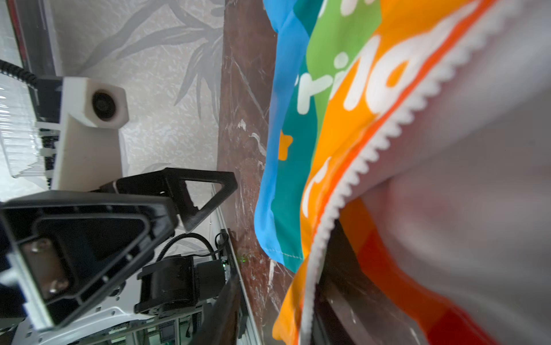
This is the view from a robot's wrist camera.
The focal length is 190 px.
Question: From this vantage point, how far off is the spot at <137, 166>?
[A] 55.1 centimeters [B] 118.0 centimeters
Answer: A

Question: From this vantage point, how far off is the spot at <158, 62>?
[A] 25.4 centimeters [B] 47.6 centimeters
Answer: B

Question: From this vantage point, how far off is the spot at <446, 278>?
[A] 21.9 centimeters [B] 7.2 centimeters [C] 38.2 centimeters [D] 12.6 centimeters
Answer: B

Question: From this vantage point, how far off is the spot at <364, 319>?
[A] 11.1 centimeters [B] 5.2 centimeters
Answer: A

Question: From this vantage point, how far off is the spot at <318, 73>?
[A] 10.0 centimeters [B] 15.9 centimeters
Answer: A

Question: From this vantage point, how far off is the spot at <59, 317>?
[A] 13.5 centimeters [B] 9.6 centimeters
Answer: B

